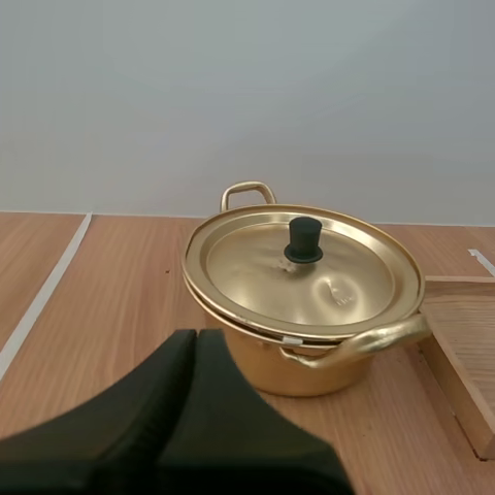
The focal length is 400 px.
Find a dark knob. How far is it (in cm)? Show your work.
Pixel: (302, 250)
Edges: (303, 217), (303, 263)
Size in the image = 263 - 217 = 46 px
Real size ≈ 3.2 cm
Depth = focal length * real size / size in the image = 400 * 3.2 / 46 = 27.8 cm
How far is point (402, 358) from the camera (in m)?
0.310
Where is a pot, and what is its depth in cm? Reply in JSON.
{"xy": [309, 289], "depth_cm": 25.7}
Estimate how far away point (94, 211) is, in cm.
48.4
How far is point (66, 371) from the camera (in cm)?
28.2
